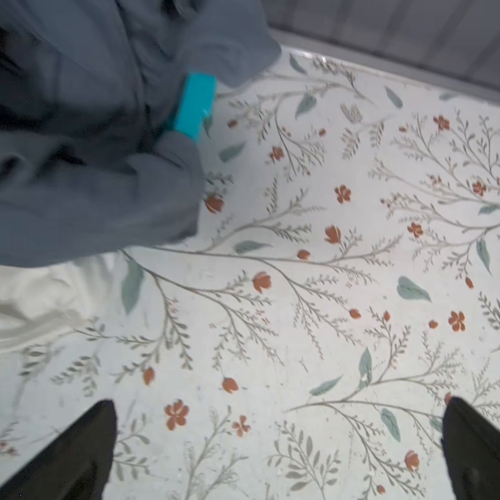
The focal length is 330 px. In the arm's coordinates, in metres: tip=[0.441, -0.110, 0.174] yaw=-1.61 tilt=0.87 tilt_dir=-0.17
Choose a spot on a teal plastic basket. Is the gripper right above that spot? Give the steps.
Teal plastic basket: pixel (194, 112)
Where the gripper would land: (239, 396)
Offset right in the image ≈ -0.037 m
Offset up in the image ≈ 0.138 m
Image right, in the arm's axes = (cos(yaw), sin(yaw)) = (cos(-1.61), sin(-1.61)) = (-0.039, -0.999)
Image up, in the arm's axes = (-sin(yaw), cos(yaw)) = (0.999, -0.039)
Move = offset right × image right + offset up × image up = -0.037 × (-0.039, -0.999) + 0.138 × (0.999, -0.039) = (0.139, 0.032) m
Goal = tip + move = (0.441, -0.110) + (0.139, 0.032) = (0.580, -0.078) m
Length of the move = √(0.139² + 0.032²) = 0.143 m
Lined up (within 0.02 m)? 0.143 ≥ 0.02, so no
